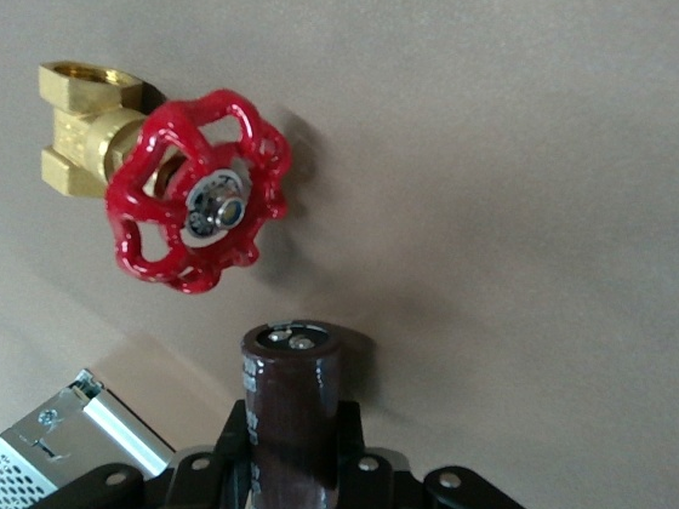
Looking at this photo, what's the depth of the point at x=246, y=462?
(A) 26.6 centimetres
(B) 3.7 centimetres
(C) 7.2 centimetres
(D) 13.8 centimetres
D
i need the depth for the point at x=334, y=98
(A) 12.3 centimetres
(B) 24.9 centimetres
A
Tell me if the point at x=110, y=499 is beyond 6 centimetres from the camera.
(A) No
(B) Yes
B
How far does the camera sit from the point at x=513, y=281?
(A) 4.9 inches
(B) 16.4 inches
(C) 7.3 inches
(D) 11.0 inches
A
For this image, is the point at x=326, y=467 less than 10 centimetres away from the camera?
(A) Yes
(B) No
B
